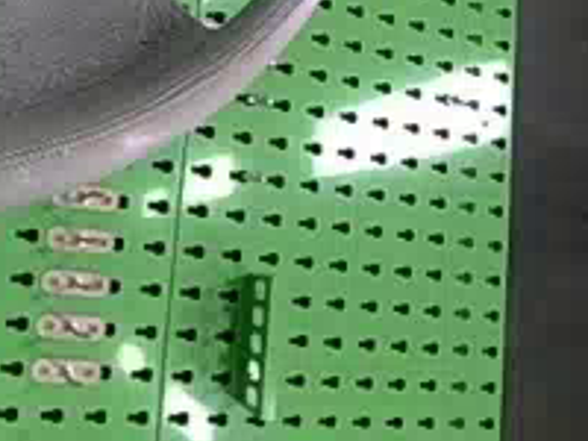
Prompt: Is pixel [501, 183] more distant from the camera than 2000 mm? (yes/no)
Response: no

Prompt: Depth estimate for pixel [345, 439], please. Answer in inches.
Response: 33.8 in

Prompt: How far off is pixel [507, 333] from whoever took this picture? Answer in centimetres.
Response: 108.5 cm

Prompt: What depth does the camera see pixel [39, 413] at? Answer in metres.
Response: 0.687 m

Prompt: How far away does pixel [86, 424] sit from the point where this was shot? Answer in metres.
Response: 0.710 m

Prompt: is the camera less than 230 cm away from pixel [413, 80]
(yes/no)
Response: yes

